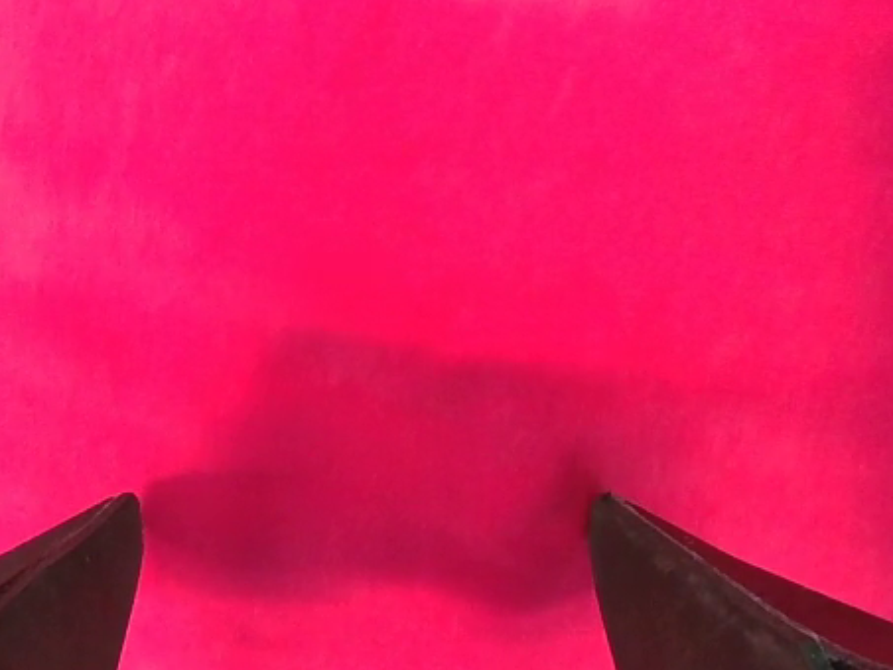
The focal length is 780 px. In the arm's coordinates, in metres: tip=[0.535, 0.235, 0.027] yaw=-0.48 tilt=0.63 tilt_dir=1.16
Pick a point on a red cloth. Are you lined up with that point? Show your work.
Red cloth: pixel (361, 251)
Spot straight below the gripper: (364, 505)
Error right in the picture ~ 0.000 m
Error up in the picture ~ 0.050 m
Picture right, in the arm's axes = (cos(yaw), sin(yaw)) = (cos(-0.48), sin(-0.48)) = (0.887, -0.462)
Picture up, in the arm's axes = (-sin(yaw), cos(yaw)) = (0.462, 0.887)
Move = error right * picture right + error up * picture up = 0.000 * (0.887, -0.462) + 0.050 * (0.462, 0.887) = (0.023, 0.044) m
New position = tip + move = (0.535, 0.235) + (0.023, 0.044) = (0.558, 0.279) m
Distance to move = sqrt(0.023**2 + 0.044**2) = 0.050 m
Lined up (within 0.02 m)? 0.050 >= 0.02, so no
